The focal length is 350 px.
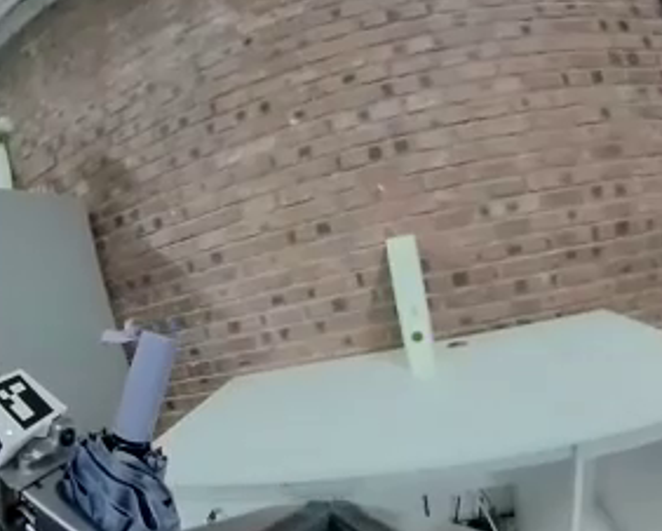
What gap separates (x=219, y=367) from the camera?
3.845ft

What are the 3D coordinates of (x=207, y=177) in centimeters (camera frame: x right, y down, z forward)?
(-40.3, -29.8, 114.2)

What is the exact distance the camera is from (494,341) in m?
0.913

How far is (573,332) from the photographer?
0.822 metres

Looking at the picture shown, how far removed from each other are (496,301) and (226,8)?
1.314 metres

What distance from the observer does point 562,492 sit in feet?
1.665

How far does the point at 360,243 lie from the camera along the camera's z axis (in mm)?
1071

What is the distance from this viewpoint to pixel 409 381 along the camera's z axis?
784 millimetres

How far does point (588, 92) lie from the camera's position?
3.060ft

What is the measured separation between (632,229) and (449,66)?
2.462 feet

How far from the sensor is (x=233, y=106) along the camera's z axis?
1.115 m

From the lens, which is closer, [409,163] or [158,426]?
[409,163]

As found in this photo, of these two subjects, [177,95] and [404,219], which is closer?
[404,219]

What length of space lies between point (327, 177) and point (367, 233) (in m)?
0.209

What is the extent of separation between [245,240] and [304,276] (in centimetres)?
22.3

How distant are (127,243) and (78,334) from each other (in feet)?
1.247

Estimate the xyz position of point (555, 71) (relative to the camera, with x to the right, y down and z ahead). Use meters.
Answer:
(0.675, -0.618, 0.947)

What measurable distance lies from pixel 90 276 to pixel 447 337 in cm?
121.4

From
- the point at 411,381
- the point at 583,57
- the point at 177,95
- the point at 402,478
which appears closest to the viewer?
the point at 402,478

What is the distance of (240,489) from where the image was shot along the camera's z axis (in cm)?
56.2

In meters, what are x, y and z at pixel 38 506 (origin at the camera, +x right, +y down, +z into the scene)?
(-0.231, 0.176, 0.187)

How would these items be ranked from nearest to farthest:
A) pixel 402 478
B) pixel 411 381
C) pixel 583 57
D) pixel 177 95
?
pixel 402 478, pixel 411 381, pixel 583 57, pixel 177 95

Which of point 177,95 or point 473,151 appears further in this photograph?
point 177,95
